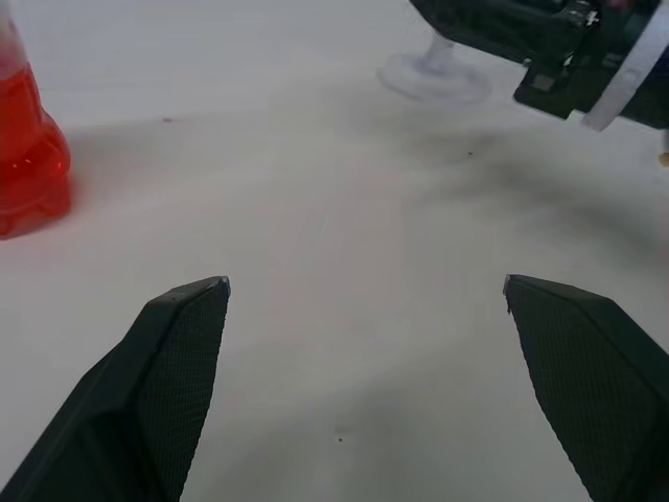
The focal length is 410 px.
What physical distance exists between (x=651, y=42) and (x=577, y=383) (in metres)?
0.15

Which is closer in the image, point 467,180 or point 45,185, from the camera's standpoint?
point 45,185

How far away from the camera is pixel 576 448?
74 mm

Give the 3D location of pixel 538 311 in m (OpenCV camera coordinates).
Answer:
(0.044, 0.013, 0.088)

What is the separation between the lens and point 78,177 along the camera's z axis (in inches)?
8.59

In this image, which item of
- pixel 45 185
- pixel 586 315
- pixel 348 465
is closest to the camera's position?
pixel 586 315

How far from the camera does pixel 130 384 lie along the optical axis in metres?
0.06

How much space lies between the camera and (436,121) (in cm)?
31.2

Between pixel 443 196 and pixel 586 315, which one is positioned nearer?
pixel 586 315

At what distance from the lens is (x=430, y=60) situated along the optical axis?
1.248ft

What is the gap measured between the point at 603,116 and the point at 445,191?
9.7cm

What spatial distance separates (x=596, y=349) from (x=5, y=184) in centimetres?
21.5

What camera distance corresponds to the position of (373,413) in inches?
5.74

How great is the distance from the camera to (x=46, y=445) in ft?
0.19

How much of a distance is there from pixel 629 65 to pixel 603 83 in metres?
0.01

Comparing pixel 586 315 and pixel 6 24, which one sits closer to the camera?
pixel 586 315

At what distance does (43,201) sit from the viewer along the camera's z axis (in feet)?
0.61

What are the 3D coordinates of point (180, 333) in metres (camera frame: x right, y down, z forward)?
(-0.028, 0.014, 0.073)

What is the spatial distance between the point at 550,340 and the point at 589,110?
0.457 ft

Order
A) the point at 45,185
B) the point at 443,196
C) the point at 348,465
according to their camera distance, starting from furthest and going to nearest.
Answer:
the point at 443,196 > the point at 45,185 > the point at 348,465

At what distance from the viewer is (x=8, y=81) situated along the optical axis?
0.16 meters

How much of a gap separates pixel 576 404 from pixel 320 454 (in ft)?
0.27

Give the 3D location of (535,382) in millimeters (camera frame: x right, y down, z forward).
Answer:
(44, 28, 89)
